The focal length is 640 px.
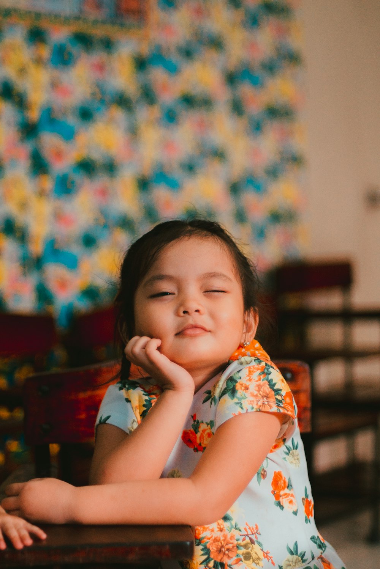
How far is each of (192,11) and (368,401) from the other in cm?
196

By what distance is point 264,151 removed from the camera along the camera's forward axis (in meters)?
3.34

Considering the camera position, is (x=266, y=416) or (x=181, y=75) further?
(x=181, y=75)

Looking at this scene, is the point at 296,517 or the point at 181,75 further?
the point at 181,75

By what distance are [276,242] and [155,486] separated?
2718 mm

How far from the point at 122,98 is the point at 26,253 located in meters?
0.82

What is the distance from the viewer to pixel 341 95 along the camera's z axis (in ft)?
12.0

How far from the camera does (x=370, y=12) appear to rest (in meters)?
3.78

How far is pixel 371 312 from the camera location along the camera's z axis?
286 cm

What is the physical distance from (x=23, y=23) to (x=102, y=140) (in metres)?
0.54

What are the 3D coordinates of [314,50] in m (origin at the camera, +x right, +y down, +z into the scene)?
(0.68, -1.30, 3.52)

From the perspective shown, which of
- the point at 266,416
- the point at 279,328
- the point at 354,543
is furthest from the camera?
the point at 279,328

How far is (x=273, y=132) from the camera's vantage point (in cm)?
337

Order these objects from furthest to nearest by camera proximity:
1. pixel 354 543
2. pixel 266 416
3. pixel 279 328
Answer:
pixel 279 328, pixel 354 543, pixel 266 416

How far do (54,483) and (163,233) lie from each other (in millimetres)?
443

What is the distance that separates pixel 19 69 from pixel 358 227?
214cm

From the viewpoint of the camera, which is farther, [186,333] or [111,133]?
[111,133]

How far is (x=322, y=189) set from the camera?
357cm

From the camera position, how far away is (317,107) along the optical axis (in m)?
3.54

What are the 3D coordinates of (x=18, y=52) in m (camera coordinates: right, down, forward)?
(-0.67, -0.91, 2.49)

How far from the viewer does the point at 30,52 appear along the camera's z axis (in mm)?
2518

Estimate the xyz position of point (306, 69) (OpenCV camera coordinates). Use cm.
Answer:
(64, -118, 349)

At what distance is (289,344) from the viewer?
3.37 m
